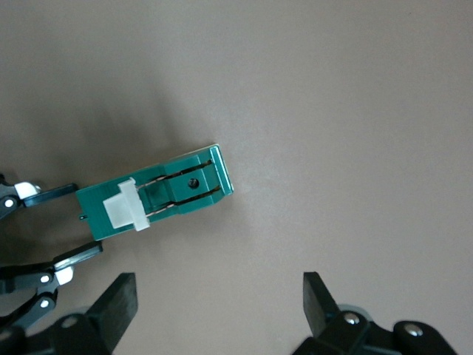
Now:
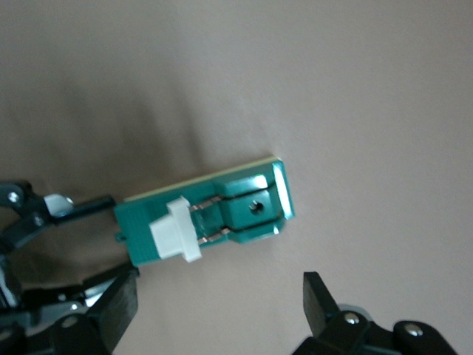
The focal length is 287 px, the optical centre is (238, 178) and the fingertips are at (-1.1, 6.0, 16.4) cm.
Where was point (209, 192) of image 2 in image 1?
[156, 174]
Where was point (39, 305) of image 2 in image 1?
[13, 275]
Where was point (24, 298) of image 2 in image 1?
[0, 271]
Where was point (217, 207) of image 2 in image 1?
[163, 186]
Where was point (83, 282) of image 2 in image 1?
[54, 258]
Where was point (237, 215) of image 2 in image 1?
[177, 190]
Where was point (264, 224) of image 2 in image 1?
[201, 197]
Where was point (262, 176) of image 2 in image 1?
[197, 157]
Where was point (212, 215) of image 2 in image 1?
[159, 193]
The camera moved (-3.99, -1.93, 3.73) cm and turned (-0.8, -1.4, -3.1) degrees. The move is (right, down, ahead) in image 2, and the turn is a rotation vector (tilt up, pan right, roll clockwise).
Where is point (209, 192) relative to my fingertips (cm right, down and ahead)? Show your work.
In image 1: (156, 174)
Lens distortion: small
With the camera's turn undone = (156, 174) rotated by (0.8, 1.4, 3.1) degrees = (164, 166)
Shift in x = 164 - 209 = -45 px
Pixels from centre = 164 - 238 = -74 px
Depth = (focal length * move right - pixels from centre * move ahead) / shift = (287 * (-3.99) - (-74) * 3.73) / (-45) = (-1145.13 - (-276.02)) / (-45) = -869.11 / (-45) = 19.3 cm
Right of the camera = (x - centre x) * depth / focal length = (209 - 238) * 19.3 / 287 = -2.0 cm
Down from the camera = (y - centre y) * depth / focal length = (192 - 178) * 19.3 / 287 = 0.9 cm
Offset = (right, down, depth) - fingertips = (-2.0, 0.9, 19.3) - (-1.1, 6.0, 16.4) = (-0.9, -5.1, 2.9) cm
Between the fingers? no
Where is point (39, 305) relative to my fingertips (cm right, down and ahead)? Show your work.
In image 1: (13, 275)
Lens distortion: small
With the camera's turn undone = (13, 275) rotated by (0.8, 1.4, 3.1) degrees = (20, 257)
Shift in y = 257 - 305 = -48 px
Pixels from centre = 257 - 178 = 79 px
Depth = (focal length * move down - pixels from centre * move ahead) / shift = (287 * (-1.93) - 79 * 3.73) / (-48) = (-553.91 - 294.67) / (-48) = -848.58 / (-48) = 17.7 cm
Right of the camera = (x - centre x) * depth / focal length = (39 - 238) * 17.7 / 287 = -12.3 cm
Down from the camera = (y - centre y) * depth / focal length = (305 - 178) * 17.7 / 287 = 7.8 cm
Offset = (right, down, depth) - fingertips = (-12.3, 7.8, 17.7) - (-1.1, 6.0, 16.4) = (-11.2, 1.8, 1.3) cm
Between the fingers? no
